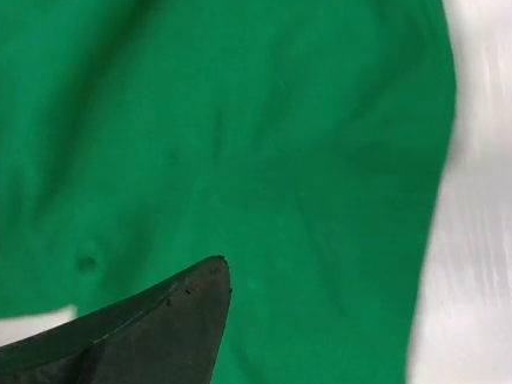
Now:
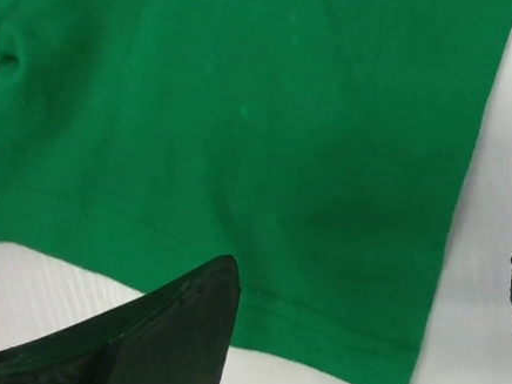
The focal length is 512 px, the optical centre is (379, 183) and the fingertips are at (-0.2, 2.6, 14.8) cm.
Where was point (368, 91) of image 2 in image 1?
[336, 266]
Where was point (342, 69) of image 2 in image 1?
[316, 253]
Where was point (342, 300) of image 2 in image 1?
out of view
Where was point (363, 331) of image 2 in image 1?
out of view
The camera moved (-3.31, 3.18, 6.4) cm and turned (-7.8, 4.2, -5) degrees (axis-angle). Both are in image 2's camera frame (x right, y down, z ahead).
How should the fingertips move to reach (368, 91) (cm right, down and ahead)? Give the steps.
Same point in image 1: (336, 266)
Lens distortion: small
Corrected for the turn = (336, 266) rotated by (7.8, -4.2, 5) degrees = (295, 190)
Parallax in y = 190 - 91 = 99 px
Pixels from centre = 190 - 183 = 7 px
Depth = (focal length * move down - pixels from centre * move ahead) / parallax = (512 * 3.18 - 7 * 6.4) / 99 = (1628.16 - 44.8) / 99 = 1583.36 / 99 = 16.0 cm
Right of the camera = (x - centre x) * depth / focal length = (368 - 379) * 16.0 / 512 = -0.3 cm
Down from the camera = (y - centre y) * depth / focal length = (91 - 183) * 16.0 / 512 = -2.9 cm
Offset = (right, down, depth) - fingertips = (-0.3, -2.9, 16.0) - (-0.2, 2.6, 14.8) = (-0.1, -5.5, 1.2) cm
Is that point where the fingertips would close? no
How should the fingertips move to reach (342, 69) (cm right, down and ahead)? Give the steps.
Same point in image 1: (316, 253)
Lens distortion: small
Corrected for the turn = (316, 253) rotated by (7.8, -4.2, 5) degrees = (275, 176)
Parallax in y = 176 - 69 = 107 px
Pixels from centre = 176 - 183 = -7 px
Depth = (focal length * move down - pixels from centre * move ahead) / parallax = (512 * 3.18 - (-7) * 6.4) / 107 = (1628.16 - (-44.8)) / 107 = 1672.96 / 107 = 15.6 cm
Right of the camera = (x - centre x) * depth / focal length = (342 - 379) * 15.6 / 512 = -1.1 cm
Down from the camera = (y - centre y) * depth / focal length = (69 - 183) * 15.6 / 512 = -3.5 cm
Offset = (right, down, depth) - fingertips = (-1.1, -3.5, 15.6) - (-0.2, 2.6, 14.8) = (-0.9, -6.1, 0.8) cm
Is that point where the fingertips would close? no
